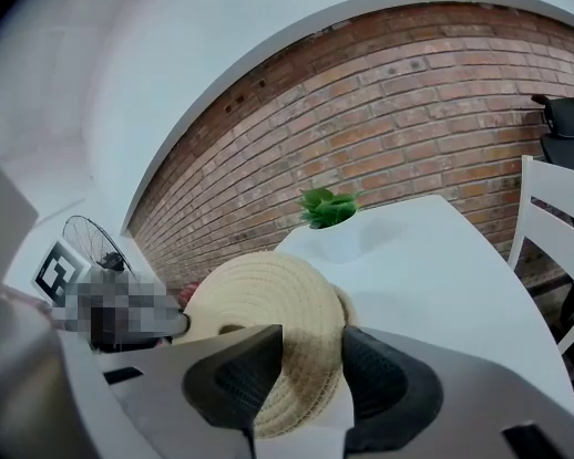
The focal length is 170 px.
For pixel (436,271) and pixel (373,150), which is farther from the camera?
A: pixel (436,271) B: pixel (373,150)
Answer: B
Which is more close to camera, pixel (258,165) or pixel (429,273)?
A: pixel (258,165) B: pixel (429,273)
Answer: B
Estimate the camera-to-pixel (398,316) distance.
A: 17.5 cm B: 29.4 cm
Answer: A
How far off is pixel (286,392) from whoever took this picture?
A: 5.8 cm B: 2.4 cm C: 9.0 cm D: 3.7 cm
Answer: C
